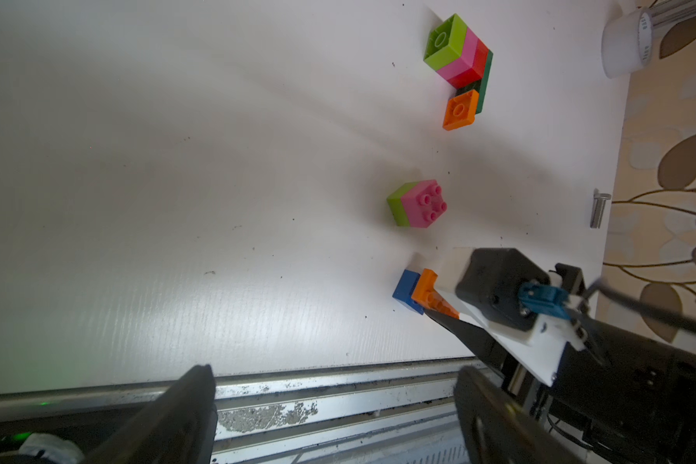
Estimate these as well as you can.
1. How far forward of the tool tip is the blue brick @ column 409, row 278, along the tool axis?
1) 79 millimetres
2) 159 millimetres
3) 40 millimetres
2
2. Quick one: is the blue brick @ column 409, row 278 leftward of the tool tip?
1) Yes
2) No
2
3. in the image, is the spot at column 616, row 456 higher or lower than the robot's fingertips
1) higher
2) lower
2
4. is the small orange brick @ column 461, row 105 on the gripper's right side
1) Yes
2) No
1
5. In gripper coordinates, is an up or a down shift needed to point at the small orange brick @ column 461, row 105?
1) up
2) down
1
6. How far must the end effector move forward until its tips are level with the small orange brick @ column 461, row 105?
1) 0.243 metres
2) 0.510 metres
1
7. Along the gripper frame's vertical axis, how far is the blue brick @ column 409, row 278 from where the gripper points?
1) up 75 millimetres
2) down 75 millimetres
2
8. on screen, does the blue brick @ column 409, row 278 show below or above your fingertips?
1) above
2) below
1
